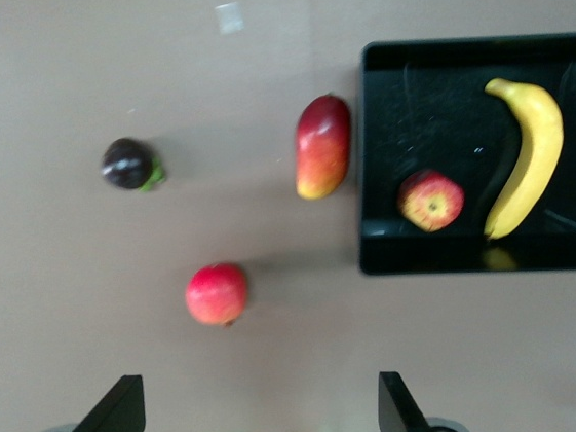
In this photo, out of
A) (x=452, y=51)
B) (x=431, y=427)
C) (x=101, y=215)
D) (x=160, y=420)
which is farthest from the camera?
(x=160, y=420)

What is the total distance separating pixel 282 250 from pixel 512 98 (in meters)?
0.332

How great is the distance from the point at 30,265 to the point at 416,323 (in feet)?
1.838

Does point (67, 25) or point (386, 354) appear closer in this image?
point (67, 25)

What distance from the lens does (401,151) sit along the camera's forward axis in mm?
498

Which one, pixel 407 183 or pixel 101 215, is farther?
pixel 101 215

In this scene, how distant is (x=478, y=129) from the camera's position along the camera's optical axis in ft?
1.600

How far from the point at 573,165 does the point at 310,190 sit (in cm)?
33.3

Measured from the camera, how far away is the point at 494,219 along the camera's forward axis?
49.1 cm

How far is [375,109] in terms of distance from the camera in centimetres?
48.5

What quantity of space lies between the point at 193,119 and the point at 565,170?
0.469m

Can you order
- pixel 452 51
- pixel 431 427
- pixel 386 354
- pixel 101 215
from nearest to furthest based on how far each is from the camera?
pixel 431 427
pixel 452 51
pixel 101 215
pixel 386 354

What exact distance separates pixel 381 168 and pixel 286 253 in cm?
16.8

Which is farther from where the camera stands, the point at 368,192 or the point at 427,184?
the point at 368,192

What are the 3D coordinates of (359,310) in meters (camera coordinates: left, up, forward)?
(-0.103, -0.134, 0.564)

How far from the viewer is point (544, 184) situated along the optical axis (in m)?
0.467

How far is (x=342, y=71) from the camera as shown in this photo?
1.557ft

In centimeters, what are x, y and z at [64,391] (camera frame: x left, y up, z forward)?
(36.1, -28.2, 62.6)

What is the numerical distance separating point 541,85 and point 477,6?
120 mm

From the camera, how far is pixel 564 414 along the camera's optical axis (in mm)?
602

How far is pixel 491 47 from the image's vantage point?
408 mm

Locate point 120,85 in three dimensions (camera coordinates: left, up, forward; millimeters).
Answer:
(204, 158, 488)

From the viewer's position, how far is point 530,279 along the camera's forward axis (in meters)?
0.542
